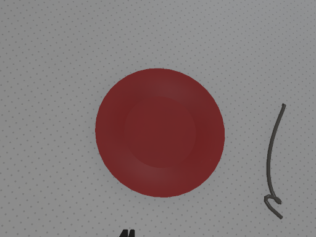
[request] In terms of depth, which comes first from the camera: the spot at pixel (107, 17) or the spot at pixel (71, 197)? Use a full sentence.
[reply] Checking the spot at pixel (107, 17) against the spot at pixel (71, 197), the one with less depth is the spot at pixel (71, 197).
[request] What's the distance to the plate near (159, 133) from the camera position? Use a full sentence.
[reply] The camera is separated from the plate near (159, 133) by 46.0 cm.
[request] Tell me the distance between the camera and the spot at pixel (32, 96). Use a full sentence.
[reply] Measured from the camera, the spot at pixel (32, 96) is 44.2 cm away.
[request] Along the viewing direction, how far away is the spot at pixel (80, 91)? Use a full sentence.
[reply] From the viewpoint of this photo, the spot at pixel (80, 91) is 45.7 cm away.
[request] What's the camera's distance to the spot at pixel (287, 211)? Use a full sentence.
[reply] In camera coordinates, the spot at pixel (287, 211) has a depth of 46.9 cm.
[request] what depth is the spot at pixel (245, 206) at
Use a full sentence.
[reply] The distance from the camera to the spot at pixel (245, 206) is 45.9 cm.
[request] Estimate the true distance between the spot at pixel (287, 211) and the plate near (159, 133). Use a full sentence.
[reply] Taking depth into account, the spot at pixel (287, 211) and the plate near (159, 133) are 24.2 cm apart.
